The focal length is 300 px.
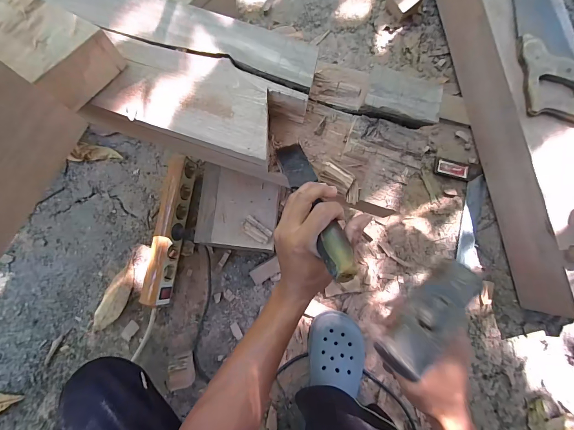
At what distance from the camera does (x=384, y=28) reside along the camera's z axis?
798mm

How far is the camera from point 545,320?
2.140 ft

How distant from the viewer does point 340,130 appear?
1.528 feet

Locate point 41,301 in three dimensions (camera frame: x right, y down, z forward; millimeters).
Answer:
(-543, 193, 665)

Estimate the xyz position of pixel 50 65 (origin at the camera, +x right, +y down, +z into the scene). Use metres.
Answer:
(-0.256, -0.162, 0.324)

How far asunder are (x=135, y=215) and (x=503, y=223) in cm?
83.8

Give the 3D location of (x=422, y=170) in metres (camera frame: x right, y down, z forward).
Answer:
(0.331, -0.108, 0.735)

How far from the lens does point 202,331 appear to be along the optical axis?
0.660 meters

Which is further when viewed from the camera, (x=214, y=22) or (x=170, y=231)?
(x=170, y=231)

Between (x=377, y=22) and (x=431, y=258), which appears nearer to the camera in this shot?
(x=431, y=258)

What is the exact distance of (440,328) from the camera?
203mm

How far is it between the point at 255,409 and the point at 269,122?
1.249 feet

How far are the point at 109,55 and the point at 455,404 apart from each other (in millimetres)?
529

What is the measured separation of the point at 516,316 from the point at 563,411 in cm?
20.8

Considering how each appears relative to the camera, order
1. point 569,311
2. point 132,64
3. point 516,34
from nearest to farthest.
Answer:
point 132,64 → point 569,311 → point 516,34

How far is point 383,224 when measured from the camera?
0.703 meters

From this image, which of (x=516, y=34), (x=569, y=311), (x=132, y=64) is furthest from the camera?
(x=516, y=34)

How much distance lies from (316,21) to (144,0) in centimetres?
51.7

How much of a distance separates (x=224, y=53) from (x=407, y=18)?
0.632 metres

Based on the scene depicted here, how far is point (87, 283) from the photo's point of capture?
676 millimetres

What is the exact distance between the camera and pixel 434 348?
19.7cm

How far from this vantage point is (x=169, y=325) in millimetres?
667

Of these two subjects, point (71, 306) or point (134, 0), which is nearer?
point (134, 0)
